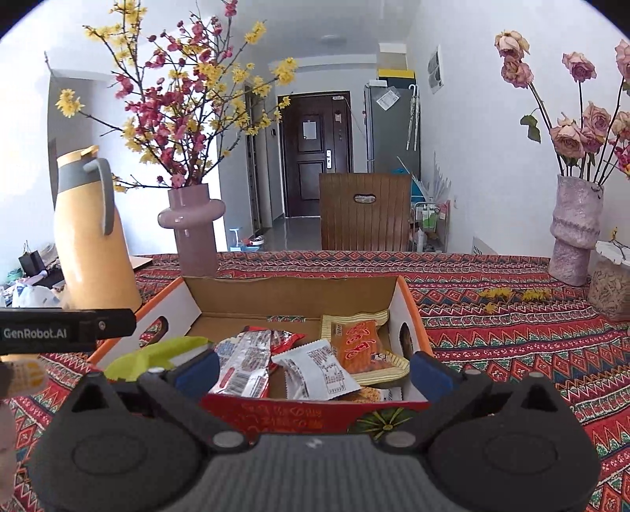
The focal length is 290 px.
1. Out of the spot at x=270, y=105 and the spot at x=517, y=196, which is closer in? Reply in plain English.
Of the spot at x=270, y=105 and the spot at x=517, y=196, nearest the camera position is the spot at x=517, y=196.
2. Along the camera's viewing axis, how much farther is the spot at x=392, y=157 than the spot at x=447, y=170? Reply in plain English.
How much farther the spot at x=392, y=157 is than the spot at x=447, y=170 from the camera: 0.91 meters.
3. How far off is the spot at x=270, y=105 from the spot at x=517, y=196? Reply in plain English.
A string stretched from the spot at x=517, y=196 to the spot at x=270, y=105 would measure 4.16 meters.
4. If I'm looking through this camera, how far away is the spot at x=456, y=95? Reply in plain English.
The estimated depth of the spot at x=456, y=95 from the camera is 1.43 meters.
